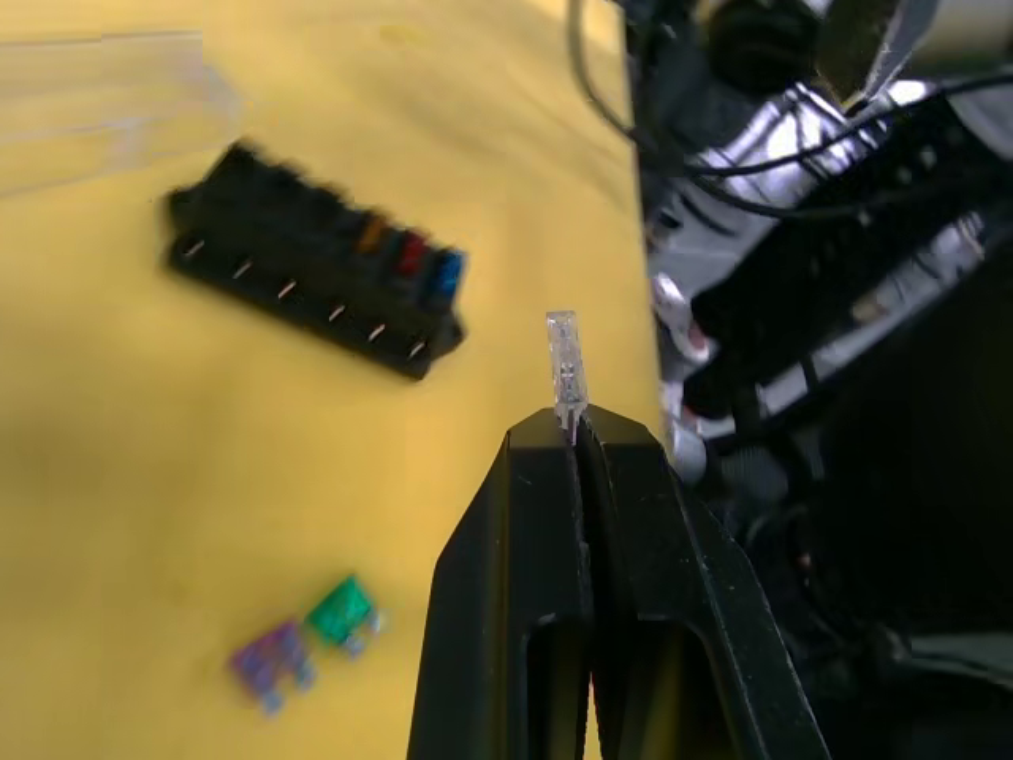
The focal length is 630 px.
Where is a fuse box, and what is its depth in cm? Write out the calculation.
Pixel: (314, 277)
Edges: (176, 189), (463, 333)
Apparent size = sqrt((463 - 176)**2 + (333 - 189)**2) = 321 px
Actual size ~ 10.5 cm
Distance = focal length * actual size / apparent size = 630 * 10.5 / 321 = 20.6 cm
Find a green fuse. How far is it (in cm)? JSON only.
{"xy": [337, 615], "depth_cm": 16.1}
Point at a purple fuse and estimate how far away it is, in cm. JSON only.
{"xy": [268, 665], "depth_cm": 15.2}
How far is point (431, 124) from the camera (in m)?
0.316
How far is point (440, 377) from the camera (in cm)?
23.5
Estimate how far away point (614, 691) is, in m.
0.063
